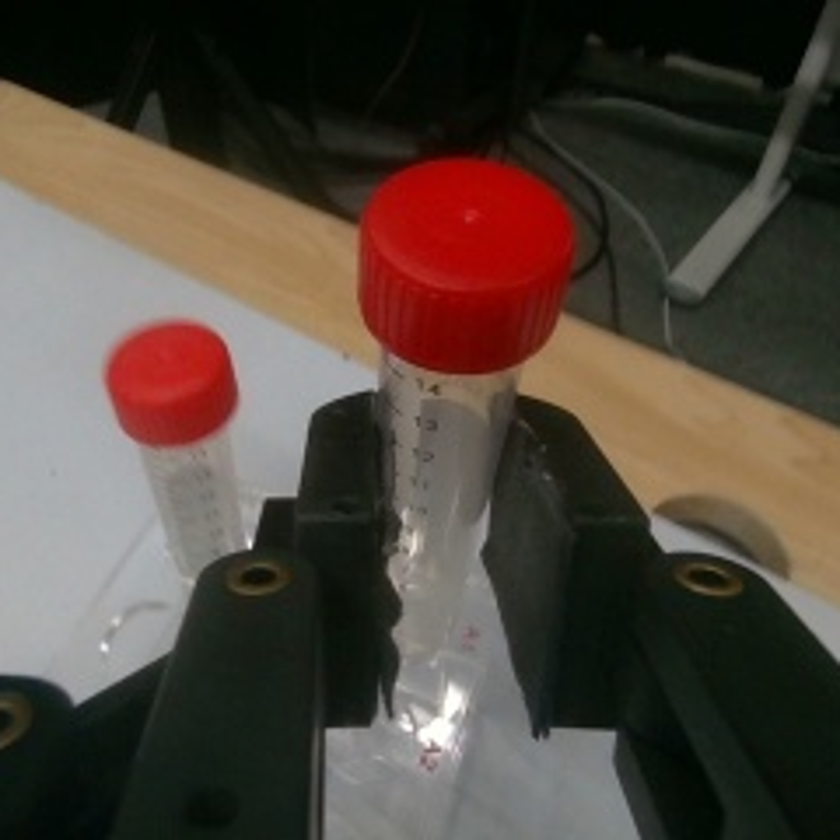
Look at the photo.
how far away is the red cap at (463, 229) from the camera in this shot

From where the picture was taken, the red cap at (463, 229) is about 0.070m away.

Give your best guess for how wide the red cap at (463, 229) is.

The physical width of the red cap at (463, 229) comes out to 0.019m.

